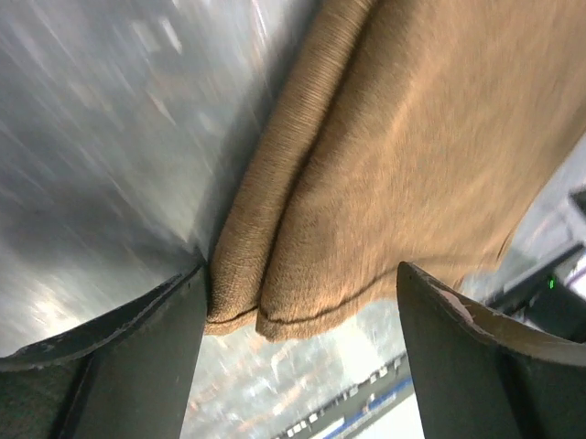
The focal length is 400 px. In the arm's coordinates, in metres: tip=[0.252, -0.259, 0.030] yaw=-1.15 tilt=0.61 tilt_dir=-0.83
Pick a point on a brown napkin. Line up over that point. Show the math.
Brown napkin: pixel (446, 95)
Spot straight below the gripper: (279, 246)
Offset right in the image ≈ 0.087 m
Offset up in the image ≈ 0.042 m
Image right, in the arm's axes = (cos(yaw), sin(yaw)) = (cos(-1.15), sin(-1.15)) = (0.408, -0.913)
Image up, in the arm's axes = (-sin(yaw), cos(yaw)) = (0.913, 0.408)
Move = offset right × image right + offset up × image up = 0.087 × (0.408, -0.913) + 0.042 × (0.913, 0.408) = (0.074, -0.062) m
New position = tip + move = (0.252, -0.259) + (0.074, -0.062) = (0.326, -0.321) m
Distance to move = √(0.074² + (-0.062)²) = 0.097 m
Already lined up (within 0.02 m)? 0.097 ≥ 0.02, so no
